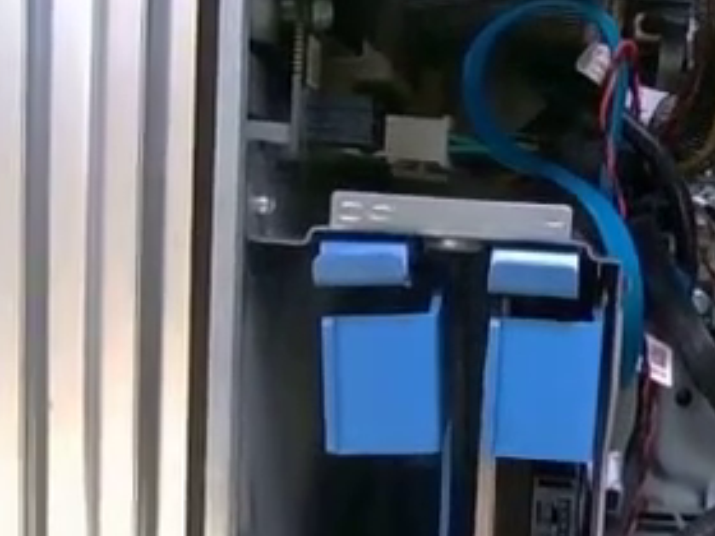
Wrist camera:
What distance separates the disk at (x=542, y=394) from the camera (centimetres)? Approximately 18.3 centimetres
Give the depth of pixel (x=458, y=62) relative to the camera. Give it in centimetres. Approximately 27.4 centimetres
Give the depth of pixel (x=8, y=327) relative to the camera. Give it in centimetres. Approximately 36.9 centimetres
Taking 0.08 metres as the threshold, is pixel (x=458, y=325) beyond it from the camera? Yep
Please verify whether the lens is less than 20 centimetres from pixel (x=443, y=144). Nope
